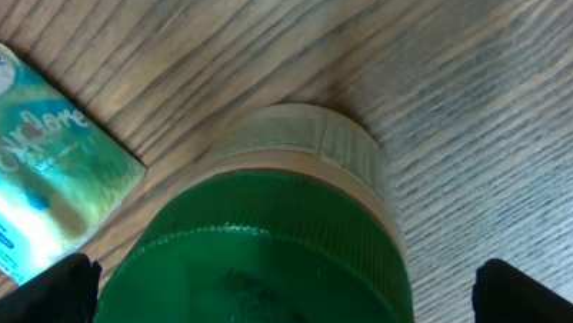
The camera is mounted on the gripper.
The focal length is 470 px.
The green-lidded jar is located 0.6 inches from the end effector's fingertips.
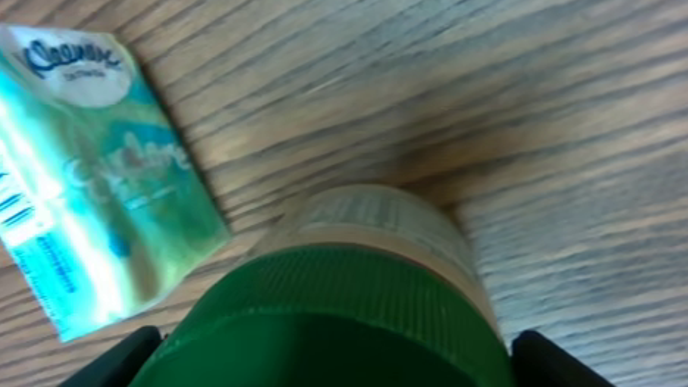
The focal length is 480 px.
The small teal packet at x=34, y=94 is located 3.6 inches from the end effector's fingertips.
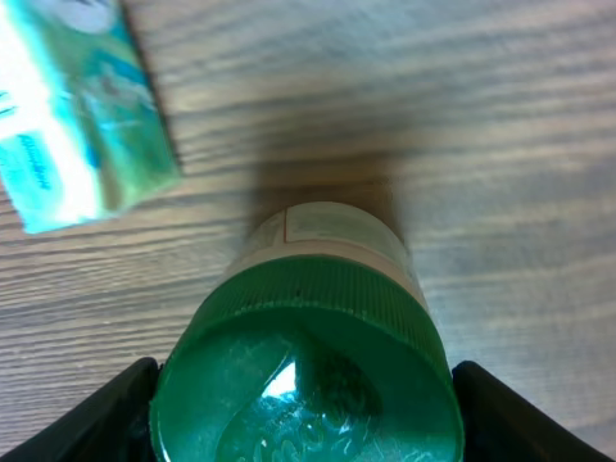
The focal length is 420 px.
The green lid is located 0.8 inches from the end effector's fingertips.
